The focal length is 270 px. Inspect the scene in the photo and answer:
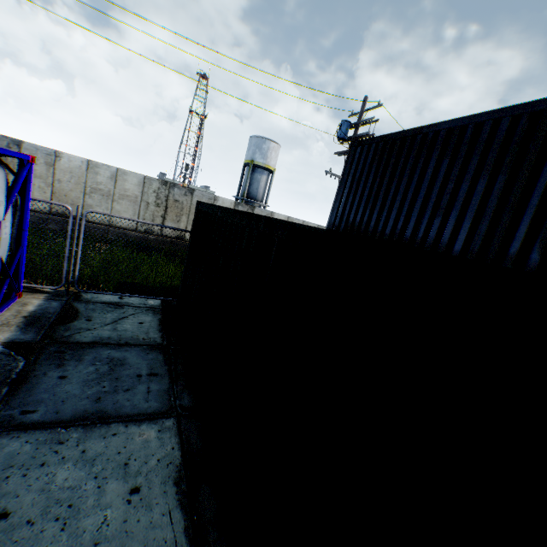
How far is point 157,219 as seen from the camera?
1477cm

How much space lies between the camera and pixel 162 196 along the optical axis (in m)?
14.6

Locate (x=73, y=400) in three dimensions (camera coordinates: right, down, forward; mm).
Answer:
(-2702, 1711, 3688)

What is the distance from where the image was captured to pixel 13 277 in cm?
582

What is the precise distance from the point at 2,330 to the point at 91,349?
1.52m

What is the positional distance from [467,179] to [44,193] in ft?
53.0

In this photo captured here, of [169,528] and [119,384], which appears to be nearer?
[169,528]

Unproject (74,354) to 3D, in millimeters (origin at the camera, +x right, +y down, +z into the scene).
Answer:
(-3358, 1365, 4621)

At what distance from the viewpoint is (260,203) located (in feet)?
114

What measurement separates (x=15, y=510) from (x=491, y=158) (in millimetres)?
7959

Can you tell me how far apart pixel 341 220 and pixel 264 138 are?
28813 millimetres

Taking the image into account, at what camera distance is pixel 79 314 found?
19.5 ft

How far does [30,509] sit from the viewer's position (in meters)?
2.42

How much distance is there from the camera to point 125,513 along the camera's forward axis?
2.58 meters

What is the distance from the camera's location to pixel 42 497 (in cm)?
254

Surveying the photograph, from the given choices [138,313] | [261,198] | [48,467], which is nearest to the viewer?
[48,467]

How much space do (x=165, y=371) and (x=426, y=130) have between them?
296 inches

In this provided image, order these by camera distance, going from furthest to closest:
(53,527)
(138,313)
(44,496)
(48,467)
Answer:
1. (138,313)
2. (48,467)
3. (44,496)
4. (53,527)

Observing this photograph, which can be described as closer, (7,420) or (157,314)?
(7,420)

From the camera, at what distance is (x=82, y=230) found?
6406 millimetres

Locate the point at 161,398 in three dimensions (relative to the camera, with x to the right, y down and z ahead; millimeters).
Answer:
(-1689, 1896, 4141)

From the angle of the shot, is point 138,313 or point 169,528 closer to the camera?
point 169,528

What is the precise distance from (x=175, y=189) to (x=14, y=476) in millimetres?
13997
